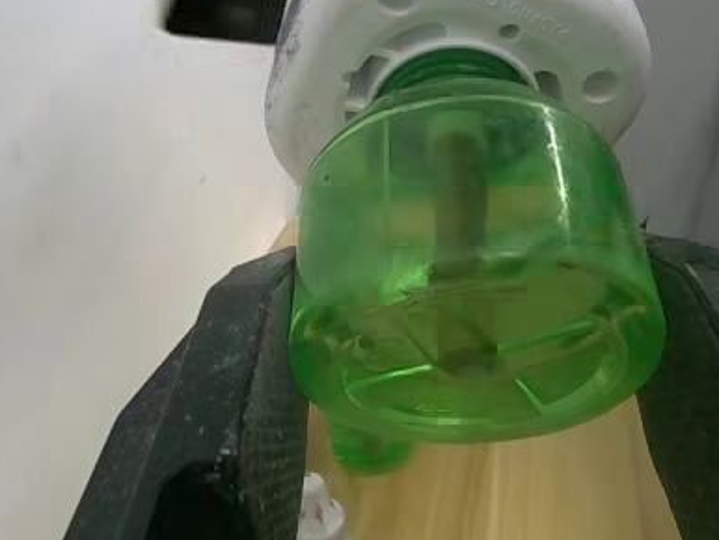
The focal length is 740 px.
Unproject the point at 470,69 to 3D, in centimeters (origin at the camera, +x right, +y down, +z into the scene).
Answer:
(1.6, -2.9, 10.4)

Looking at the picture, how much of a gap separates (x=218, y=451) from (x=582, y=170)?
0.048 meters

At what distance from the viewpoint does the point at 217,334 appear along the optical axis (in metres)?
0.078

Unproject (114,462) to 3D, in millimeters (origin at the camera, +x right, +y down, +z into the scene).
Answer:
(-21, 17, 66)

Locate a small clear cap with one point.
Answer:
(317,529)

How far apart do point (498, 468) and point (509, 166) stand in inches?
12.62

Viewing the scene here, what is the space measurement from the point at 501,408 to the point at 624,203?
1.16 inches

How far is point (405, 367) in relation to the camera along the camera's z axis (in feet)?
0.283

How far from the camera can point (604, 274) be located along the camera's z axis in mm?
74

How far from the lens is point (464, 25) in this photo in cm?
10.2

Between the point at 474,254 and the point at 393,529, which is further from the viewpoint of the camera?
the point at 393,529

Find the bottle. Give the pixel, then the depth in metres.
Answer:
(464, 274), 0.074 metres

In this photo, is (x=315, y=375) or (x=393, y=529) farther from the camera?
(x=393, y=529)

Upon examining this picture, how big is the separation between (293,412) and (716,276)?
50 mm

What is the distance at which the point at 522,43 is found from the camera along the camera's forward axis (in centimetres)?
10.4

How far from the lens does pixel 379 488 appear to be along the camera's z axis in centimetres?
37.5

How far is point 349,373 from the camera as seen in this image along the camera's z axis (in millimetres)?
86

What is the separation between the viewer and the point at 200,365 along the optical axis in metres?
0.073
